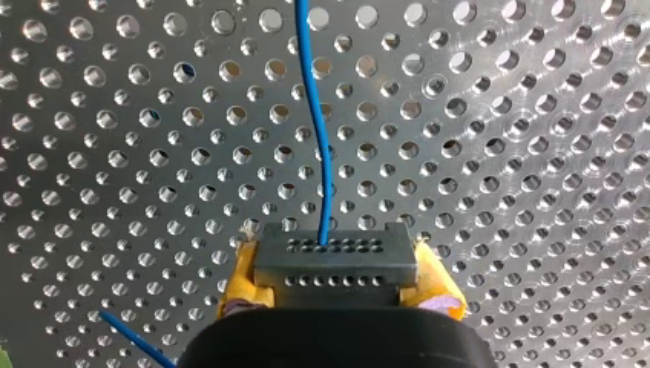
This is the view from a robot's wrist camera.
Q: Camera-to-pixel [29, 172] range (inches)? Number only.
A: 9.0
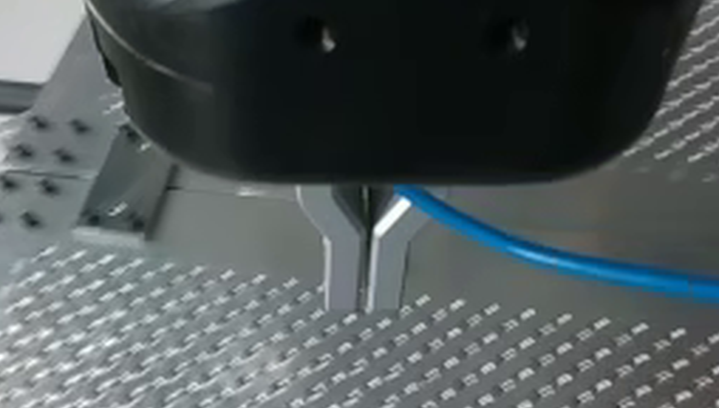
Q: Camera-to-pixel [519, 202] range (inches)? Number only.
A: 21.9
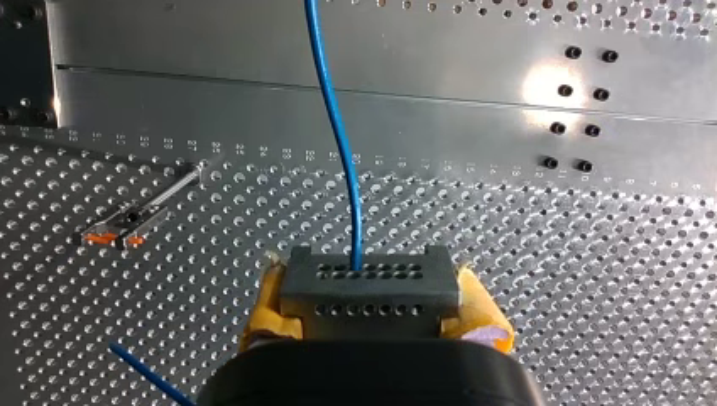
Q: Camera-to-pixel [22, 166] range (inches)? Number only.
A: 17.3
